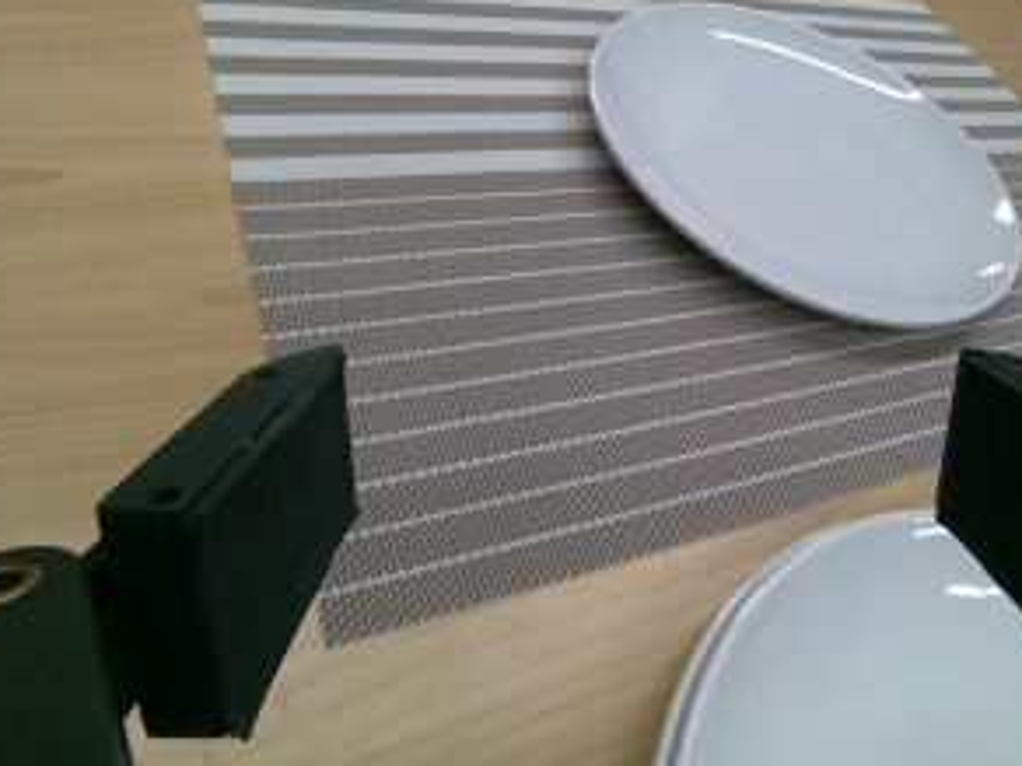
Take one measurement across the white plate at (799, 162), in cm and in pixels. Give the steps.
Physical size: about 19.6 cm
Opposite edges: (599, 42), (1007, 287)
Size in pixels = sqrt((1007 - 599)^2 + (287 - 42)^2) = 476 px
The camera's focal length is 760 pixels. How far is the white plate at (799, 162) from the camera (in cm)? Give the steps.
Depth = focal length * physical size / size in pixels = 760 * 19.6 / 476 = 31.3 cm
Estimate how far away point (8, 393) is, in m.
0.185
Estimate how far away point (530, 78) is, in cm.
32.5
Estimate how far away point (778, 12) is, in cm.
43.8
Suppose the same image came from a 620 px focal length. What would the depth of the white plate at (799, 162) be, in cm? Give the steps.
Depth = focal length * physical size / size in pixels = 620 * 19.6 / 476 = 25.5 cm
